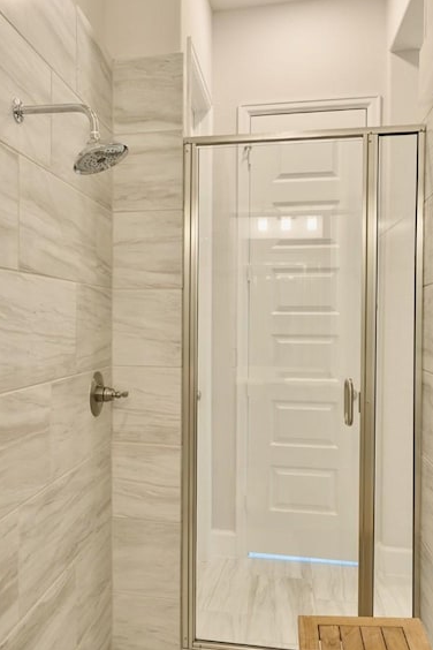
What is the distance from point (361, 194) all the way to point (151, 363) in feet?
2.84

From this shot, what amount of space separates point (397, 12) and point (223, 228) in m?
1.31

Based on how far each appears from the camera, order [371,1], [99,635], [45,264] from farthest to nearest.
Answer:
1. [371,1]
2. [99,635]
3. [45,264]

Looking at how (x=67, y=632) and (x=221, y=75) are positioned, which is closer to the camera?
(x=67, y=632)

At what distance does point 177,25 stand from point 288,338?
1.10 metres

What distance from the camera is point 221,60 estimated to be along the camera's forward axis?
300 cm

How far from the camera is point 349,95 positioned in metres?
2.93

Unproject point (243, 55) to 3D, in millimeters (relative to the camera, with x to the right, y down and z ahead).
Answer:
(126, -1292, 2980)

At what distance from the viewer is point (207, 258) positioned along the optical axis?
2036mm

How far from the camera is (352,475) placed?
1.99m

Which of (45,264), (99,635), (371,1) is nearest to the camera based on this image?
(45,264)

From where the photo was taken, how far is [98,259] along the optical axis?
1.90 metres

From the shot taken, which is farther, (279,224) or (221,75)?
(221,75)

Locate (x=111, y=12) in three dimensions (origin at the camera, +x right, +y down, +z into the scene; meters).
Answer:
(-0.36, -1.06, 2.08)

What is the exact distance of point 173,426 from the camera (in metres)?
2.04

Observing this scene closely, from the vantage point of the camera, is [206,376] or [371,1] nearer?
[206,376]

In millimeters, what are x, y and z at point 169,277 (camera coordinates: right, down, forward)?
(-157, -158, 2038)

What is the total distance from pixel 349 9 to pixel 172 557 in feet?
8.26

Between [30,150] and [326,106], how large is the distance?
6.33 feet

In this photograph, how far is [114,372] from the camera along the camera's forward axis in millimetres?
2061

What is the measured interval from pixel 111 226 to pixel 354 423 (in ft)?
3.34

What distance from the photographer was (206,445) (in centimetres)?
206

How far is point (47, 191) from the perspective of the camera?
148cm
